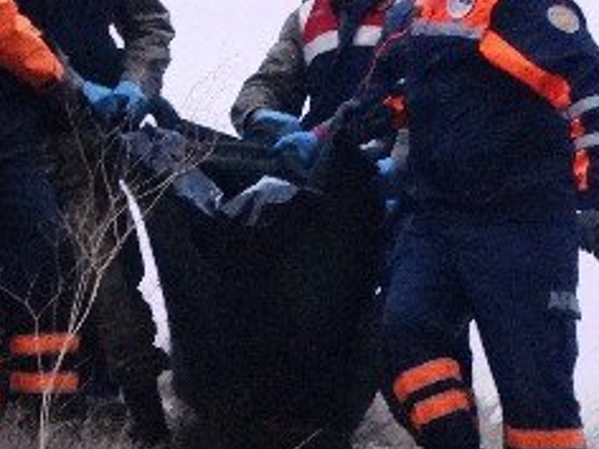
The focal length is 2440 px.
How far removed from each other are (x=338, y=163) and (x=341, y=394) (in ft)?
2.47

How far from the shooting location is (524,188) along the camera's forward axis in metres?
6.49

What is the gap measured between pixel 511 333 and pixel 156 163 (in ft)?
3.83

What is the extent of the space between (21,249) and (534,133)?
4.73 ft

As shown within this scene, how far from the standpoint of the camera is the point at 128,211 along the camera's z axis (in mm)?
7133

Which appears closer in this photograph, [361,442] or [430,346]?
[430,346]

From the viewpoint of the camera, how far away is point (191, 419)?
23.9 ft

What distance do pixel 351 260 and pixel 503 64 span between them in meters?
0.89

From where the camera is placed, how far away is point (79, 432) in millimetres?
6814

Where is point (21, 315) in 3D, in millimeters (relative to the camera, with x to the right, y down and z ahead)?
(-772, 254, 6747)

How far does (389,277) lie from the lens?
6.92m

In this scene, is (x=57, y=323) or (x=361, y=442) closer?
(x=57, y=323)

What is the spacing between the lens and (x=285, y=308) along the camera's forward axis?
7.01m

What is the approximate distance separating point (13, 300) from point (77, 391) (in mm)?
387

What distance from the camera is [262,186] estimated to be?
6857 millimetres

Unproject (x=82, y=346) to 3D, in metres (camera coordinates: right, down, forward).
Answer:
(-0.64, 0.36, 7.19)

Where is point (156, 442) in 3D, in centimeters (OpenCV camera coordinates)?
(-42, 64, 711)

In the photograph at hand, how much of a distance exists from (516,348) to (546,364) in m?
0.09

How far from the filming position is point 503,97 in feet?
21.4

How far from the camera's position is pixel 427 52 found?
6594mm
